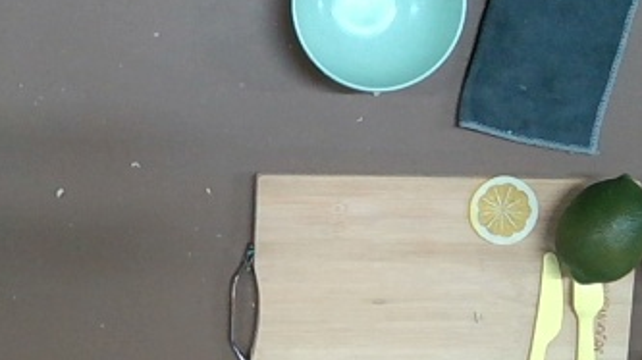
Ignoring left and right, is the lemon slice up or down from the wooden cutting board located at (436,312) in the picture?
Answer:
Up.
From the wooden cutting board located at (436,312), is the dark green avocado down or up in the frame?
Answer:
Up.
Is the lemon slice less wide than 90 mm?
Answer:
Yep.
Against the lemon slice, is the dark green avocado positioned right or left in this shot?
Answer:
Right.
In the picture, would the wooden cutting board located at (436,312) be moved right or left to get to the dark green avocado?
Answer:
Right.
